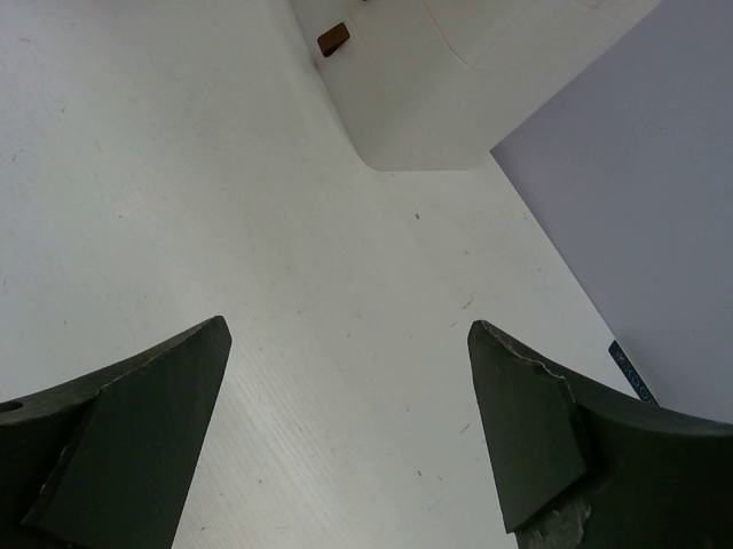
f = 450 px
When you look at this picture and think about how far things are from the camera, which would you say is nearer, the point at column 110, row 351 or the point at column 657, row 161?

The point at column 110, row 351

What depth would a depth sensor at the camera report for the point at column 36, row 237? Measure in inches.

11.4 inches

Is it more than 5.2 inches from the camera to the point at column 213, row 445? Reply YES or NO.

YES

